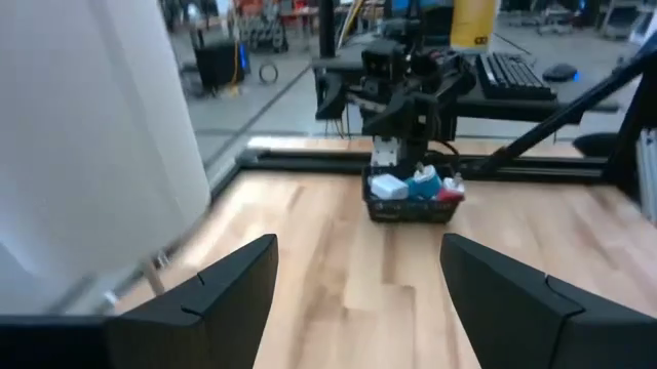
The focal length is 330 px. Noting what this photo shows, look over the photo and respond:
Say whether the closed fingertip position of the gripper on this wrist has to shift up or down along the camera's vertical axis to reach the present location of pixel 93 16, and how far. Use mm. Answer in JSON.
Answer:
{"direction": "up", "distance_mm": 110}

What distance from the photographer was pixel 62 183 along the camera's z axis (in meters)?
0.199

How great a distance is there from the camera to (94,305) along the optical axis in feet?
1.349

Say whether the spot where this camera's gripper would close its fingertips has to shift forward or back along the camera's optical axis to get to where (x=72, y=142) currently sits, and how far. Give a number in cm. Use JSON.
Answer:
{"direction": "forward", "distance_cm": 8.2}

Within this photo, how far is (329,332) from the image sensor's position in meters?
0.377

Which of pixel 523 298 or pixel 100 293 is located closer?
pixel 523 298

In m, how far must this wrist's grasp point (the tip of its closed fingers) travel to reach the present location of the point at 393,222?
0.442

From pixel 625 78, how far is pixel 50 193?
0.713 m

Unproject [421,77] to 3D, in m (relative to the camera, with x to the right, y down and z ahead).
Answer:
(0.143, -0.176, 0.528)

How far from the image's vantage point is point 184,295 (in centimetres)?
6.4

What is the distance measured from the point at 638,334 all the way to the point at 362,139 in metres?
0.769

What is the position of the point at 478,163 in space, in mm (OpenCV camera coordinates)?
(280, -45, 628)

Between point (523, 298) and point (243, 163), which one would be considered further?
point (243, 163)

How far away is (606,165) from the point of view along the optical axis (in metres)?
0.588

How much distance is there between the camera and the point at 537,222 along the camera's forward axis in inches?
20.30

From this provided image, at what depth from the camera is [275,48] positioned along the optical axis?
5587mm

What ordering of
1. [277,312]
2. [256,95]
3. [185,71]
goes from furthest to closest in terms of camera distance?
[185,71] → [256,95] → [277,312]

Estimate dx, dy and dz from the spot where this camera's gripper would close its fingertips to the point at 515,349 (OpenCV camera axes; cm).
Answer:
(3.0, 1.6, -3.9)

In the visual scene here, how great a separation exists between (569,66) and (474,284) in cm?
116.6

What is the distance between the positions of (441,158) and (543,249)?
247 millimetres

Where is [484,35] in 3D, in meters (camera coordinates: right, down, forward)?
(0.413, -0.412, 0.892)

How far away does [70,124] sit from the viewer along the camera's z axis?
0.613 feet

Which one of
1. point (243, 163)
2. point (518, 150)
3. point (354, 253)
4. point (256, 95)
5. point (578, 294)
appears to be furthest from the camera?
point (256, 95)

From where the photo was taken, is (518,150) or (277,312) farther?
(518,150)

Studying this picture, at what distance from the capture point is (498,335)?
3.02 inches

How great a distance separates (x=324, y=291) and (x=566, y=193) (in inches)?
18.33

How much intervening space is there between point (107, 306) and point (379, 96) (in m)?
0.439
